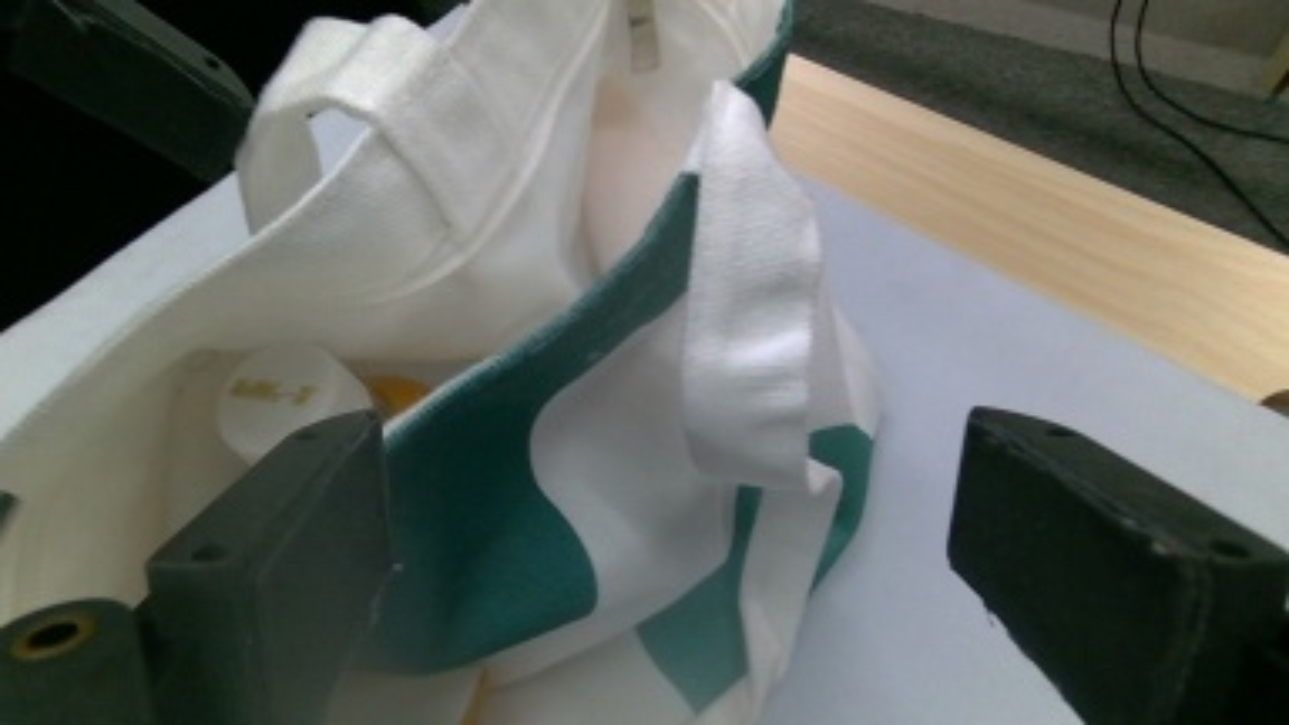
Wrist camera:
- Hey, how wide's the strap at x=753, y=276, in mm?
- 23 millimeters
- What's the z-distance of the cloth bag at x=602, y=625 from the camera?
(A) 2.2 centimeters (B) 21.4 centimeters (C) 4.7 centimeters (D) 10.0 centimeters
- (B)
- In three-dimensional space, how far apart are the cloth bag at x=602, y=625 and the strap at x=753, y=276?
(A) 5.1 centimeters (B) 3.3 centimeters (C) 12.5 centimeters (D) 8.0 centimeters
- (C)
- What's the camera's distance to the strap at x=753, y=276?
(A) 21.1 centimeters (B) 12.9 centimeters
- (B)
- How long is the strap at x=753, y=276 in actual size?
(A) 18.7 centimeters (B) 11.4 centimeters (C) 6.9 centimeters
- (C)
